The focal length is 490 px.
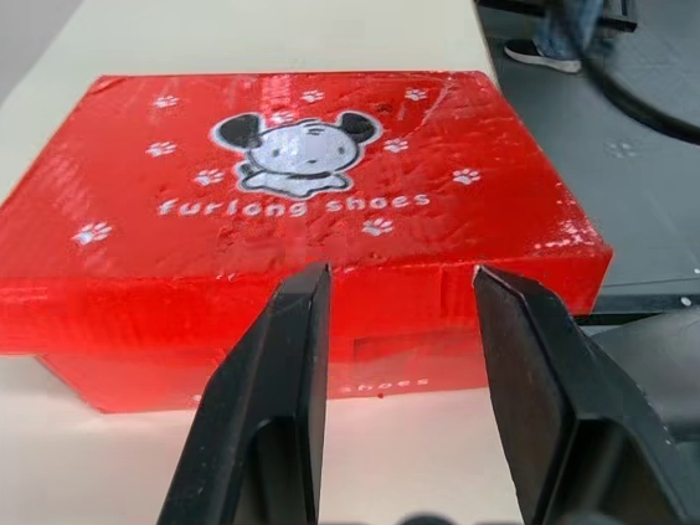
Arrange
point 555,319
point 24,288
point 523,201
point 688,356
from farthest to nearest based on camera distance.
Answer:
point 688,356 > point 523,201 > point 24,288 > point 555,319

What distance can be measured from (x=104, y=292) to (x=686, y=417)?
40.0cm

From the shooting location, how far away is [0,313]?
0.149 m

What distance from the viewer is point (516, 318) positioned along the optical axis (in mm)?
79

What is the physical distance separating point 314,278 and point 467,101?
16.7cm

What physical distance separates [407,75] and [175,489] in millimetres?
225

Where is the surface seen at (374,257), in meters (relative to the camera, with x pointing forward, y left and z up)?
(0.154, -0.008, 0.002)

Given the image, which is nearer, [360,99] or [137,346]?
[137,346]

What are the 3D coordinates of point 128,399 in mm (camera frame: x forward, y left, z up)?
(209, 93, -58)

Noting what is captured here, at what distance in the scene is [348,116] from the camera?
0.216 meters

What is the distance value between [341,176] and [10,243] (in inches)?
4.41

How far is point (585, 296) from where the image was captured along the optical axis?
0.182 meters

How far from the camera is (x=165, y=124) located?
21.3 cm

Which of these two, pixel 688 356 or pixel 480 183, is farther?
pixel 688 356

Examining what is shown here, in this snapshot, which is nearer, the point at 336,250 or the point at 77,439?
the point at 336,250

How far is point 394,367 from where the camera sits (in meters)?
0.202

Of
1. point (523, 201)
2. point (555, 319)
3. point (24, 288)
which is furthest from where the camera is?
point (523, 201)

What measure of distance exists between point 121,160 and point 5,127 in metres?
0.225

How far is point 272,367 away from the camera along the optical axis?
68 millimetres

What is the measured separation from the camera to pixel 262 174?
18.7 centimetres

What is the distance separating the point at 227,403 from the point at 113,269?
0.101 m

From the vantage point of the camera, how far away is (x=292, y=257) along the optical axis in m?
0.156

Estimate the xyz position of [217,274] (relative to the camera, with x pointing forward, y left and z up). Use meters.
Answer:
(0.148, 0.040, -0.004)
